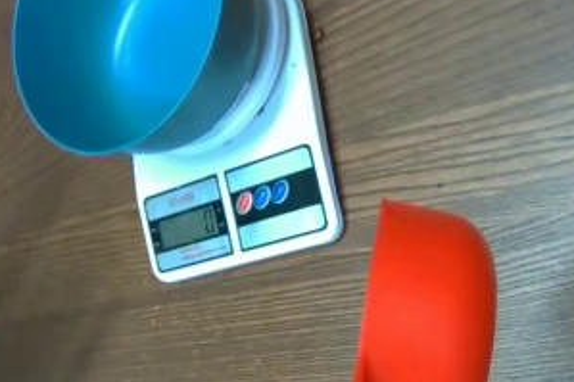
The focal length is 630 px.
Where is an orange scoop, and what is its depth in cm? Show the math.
Pixel: (429, 308)
Opposite edges: (361, 325), (492, 345)
Size in pixels = sqrt((492 - 361)^2 + (345 - 325)^2) = 133 px
Physical size: about 2.7 cm
Depth = focal length * physical size / size in pixels = 630 * 2.7 / 133 = 12.8 cm
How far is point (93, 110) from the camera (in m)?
0.413
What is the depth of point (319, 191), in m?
0.389
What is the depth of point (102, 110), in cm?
41.8
